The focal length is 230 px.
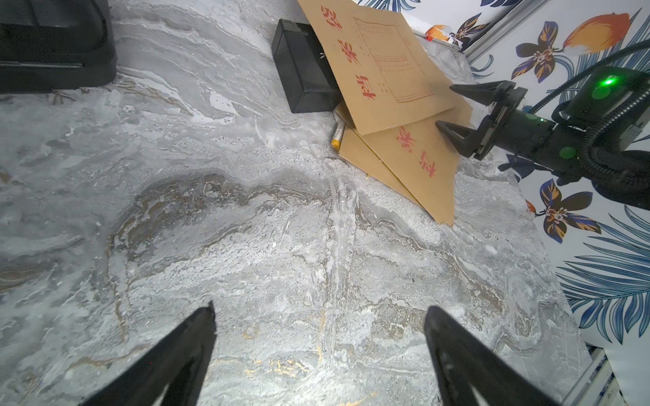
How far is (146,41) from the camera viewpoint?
0.25m

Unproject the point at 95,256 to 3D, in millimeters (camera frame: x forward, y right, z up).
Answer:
(181, -179, -48)

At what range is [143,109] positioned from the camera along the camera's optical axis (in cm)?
22.6

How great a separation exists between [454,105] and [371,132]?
0.968 ft

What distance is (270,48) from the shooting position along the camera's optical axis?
32.1cm

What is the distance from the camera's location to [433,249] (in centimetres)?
35.1

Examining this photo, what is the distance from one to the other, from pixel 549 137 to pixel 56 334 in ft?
1.90

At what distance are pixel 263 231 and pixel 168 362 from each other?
176mm

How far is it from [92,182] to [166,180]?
52mm

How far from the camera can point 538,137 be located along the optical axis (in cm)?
34.0

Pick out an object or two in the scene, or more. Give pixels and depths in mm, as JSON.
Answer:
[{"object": "small black box", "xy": [302, 73], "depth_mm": 282}]

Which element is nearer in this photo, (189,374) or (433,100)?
(189,374)

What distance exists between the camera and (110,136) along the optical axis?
208 millimetres

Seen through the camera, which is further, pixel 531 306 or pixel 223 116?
pixel 531 306

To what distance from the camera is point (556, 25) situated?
0.53m

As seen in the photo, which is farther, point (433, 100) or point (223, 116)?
point (433, 100)

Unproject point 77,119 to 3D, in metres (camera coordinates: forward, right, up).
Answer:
(0.200, -0.215, 0.060)

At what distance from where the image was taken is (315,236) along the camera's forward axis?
27.1cm
